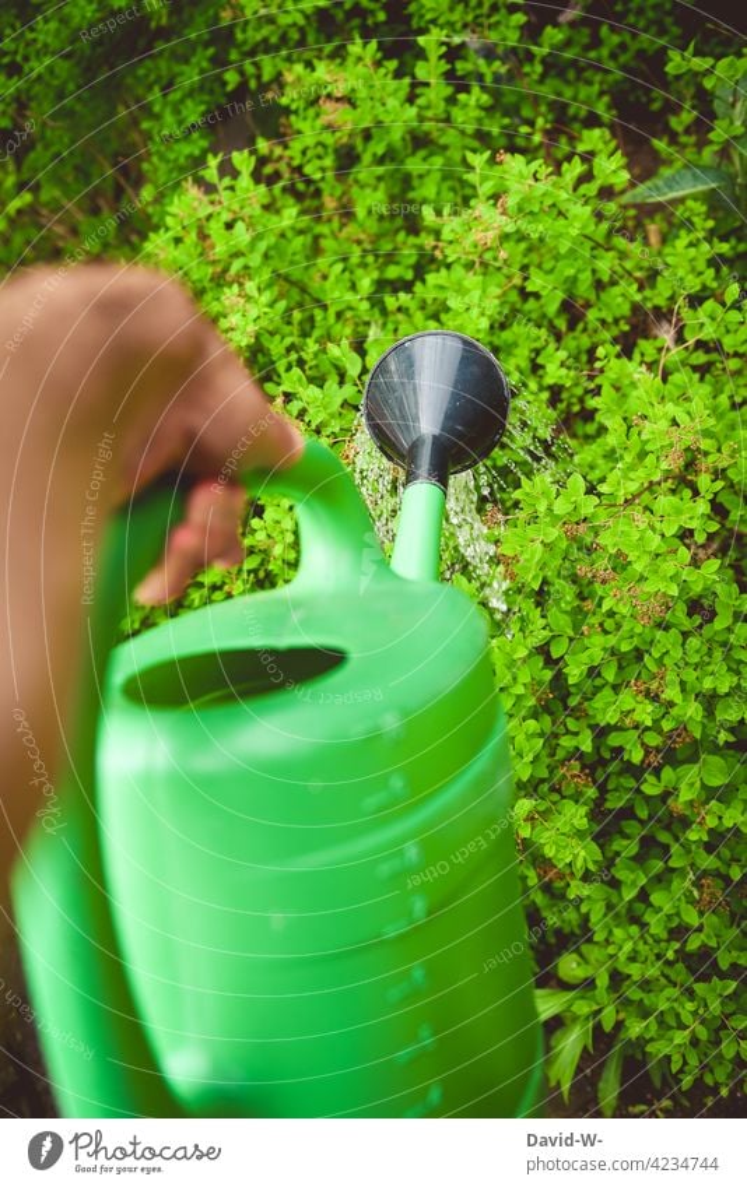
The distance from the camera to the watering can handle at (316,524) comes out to 35.6 inches.
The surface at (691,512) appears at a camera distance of 42.9 inches.
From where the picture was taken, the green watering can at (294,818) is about 34.3 inches away.
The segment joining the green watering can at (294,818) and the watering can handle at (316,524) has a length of 6.4 inches.
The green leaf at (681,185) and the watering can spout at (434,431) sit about 20.0 inches from each other.
